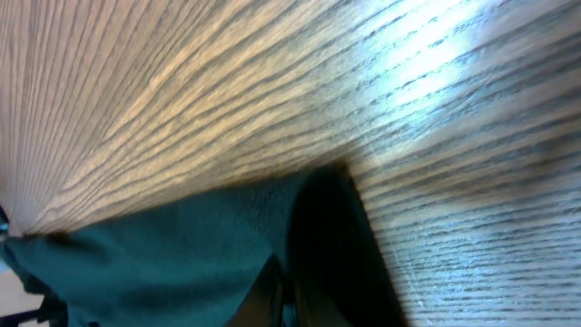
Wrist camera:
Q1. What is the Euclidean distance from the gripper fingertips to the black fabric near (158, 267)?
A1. Roughly 16.2 cm.

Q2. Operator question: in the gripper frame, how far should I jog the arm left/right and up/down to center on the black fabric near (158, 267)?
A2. Left: 9.7 cm and down: 9.0 cm.

